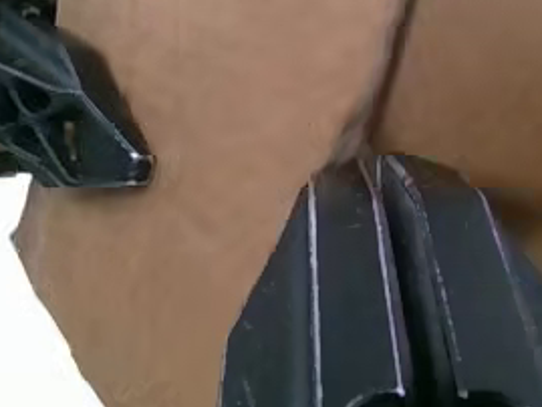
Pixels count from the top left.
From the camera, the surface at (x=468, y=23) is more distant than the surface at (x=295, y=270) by 0.9 in.
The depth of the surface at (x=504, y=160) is 4.1 in.
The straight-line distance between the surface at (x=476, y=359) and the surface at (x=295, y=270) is 0.7 in.
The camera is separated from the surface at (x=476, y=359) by 2.4 in.
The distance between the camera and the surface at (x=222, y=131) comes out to 4.5 in.
